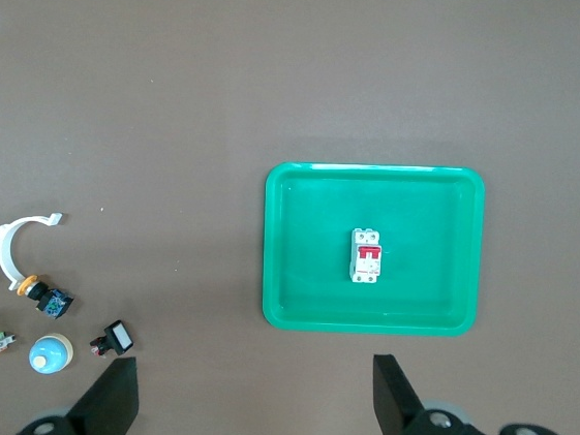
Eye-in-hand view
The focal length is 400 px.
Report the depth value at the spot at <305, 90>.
24.7 inches.
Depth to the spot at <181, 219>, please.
25.6 inches.
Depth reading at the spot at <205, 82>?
24.8 inches.
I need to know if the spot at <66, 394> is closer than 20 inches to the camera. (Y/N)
N.
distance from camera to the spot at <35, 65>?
25.0 inches.
